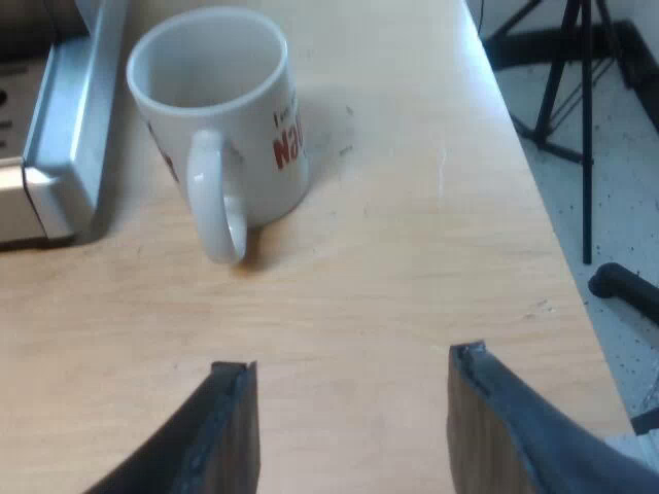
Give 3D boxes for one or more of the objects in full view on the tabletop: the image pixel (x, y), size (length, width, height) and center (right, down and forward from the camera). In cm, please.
white mug: [214, 91]; [11.9, 8.0, 9.5]; [-5.2, -5.6, 35.4] cm

